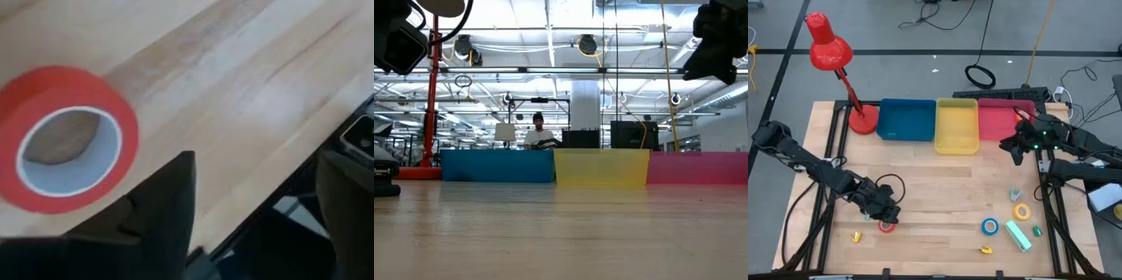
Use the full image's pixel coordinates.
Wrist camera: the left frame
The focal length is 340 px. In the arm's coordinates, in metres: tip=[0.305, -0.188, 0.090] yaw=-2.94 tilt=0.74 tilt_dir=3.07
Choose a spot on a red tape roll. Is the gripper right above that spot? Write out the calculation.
Red tape roll: at (60, 137)
Going straight down, the gripper lands at: (122, 71)
Gap right in the picture ≈ -0.036 m
Gap up in the picture ≈ -0.023 m
Picture right, in the arm's axes = (cos(yaw), sin(yaw)) = (cos(-2.94), sin(-2.94)) = (-0.980, -0.200)
Picture up, in the arm's axes = (-sin(yaw), cos(yaw)) = (0.200, -0.980)
Move = gap right * picture right + gap up * picture up = -0.036 * (-0.980, -0.200) + (-0.023) * (0.200, -0.980) = (0.031, 0.030) m
Goal = tip + move = (0.305, -0.188) + (0.031, 0.030) = (0.336, -0.158) m
Distance to move = sqrt(0.031^2 + 0.030^2) = 0.043 m
Lined up (within 0.02 m)? 0.043 >= 0.02, so no
